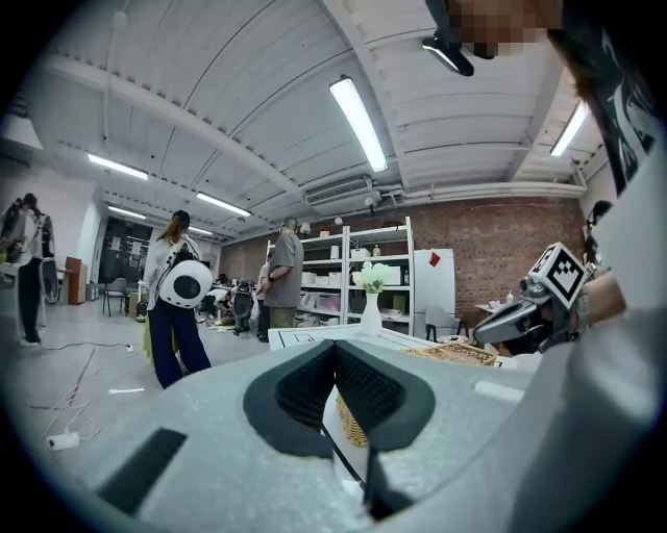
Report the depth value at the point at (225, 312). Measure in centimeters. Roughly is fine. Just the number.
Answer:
367
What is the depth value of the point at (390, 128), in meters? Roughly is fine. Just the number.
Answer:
1.42
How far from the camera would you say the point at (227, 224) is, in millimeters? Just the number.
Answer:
4742
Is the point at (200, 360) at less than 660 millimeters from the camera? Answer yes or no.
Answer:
no
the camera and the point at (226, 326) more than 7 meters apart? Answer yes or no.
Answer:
no
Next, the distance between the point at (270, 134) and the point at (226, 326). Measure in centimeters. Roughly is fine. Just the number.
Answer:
376
